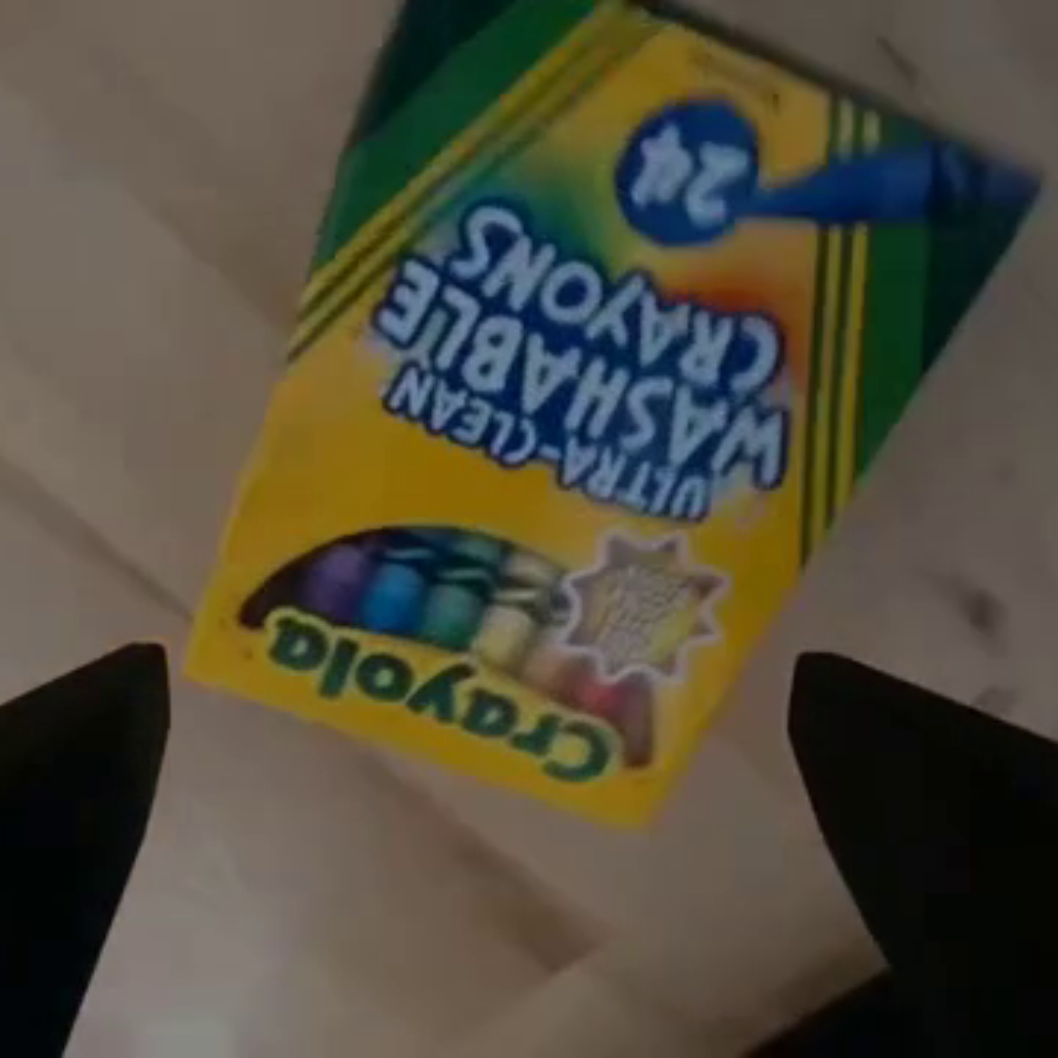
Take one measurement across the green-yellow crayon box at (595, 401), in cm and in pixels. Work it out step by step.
True size ≈ 7.1 cm
Edge pixels: (302, 292), (850, 497)
Apparent size = sqrt((850 - 302)^2 + (497 - 292)^2) = 585 px
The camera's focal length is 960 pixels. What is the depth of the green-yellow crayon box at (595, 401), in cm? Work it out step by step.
Distance from the camera = focal length * true size / apparent size = 960 * 7.1 / 585 = 11.7 cm
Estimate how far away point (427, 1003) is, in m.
0.18
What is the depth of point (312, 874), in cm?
17.3
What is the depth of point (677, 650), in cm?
12.4
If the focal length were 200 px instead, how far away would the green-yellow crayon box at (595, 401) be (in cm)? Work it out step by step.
Distance from the camera = focal length * true size / apparent size = 200 * 7.1 / 585 = 2.4 cm
